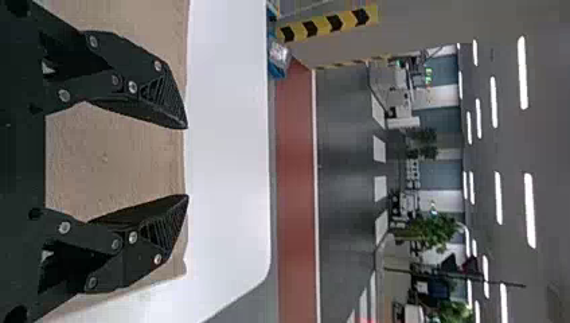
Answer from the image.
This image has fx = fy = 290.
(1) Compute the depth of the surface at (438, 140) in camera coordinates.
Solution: Measured from the camera, the surface at (438, 140) is 39.5 ft away.
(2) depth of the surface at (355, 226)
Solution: The distance between the camera and the surface at (355, 226) comes out to 15.9 ft.
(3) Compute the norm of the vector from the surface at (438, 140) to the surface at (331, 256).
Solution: The straight-line distance between the surface at (438, 140) and the surface at (331, 256) is 33.6 ft.
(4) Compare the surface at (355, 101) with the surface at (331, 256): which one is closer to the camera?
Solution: In the comparison between the surface at (355, 101) and the surface at (331, 256), the closer to the camera is the surface at (331, 256).
